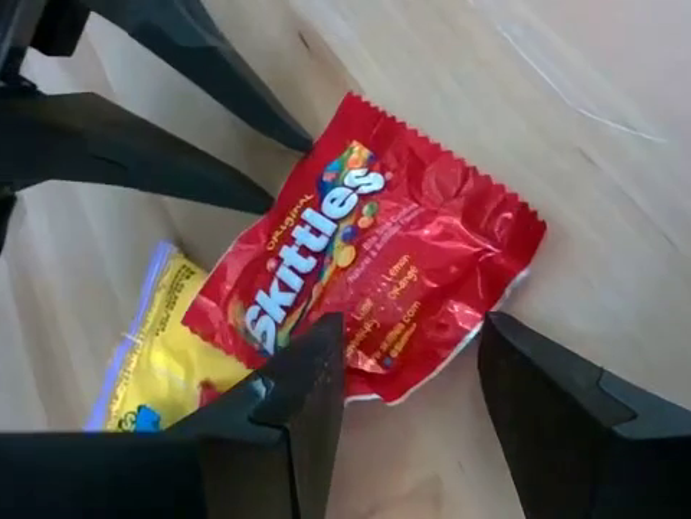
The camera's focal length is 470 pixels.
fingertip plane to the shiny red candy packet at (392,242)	1.0 centimetres
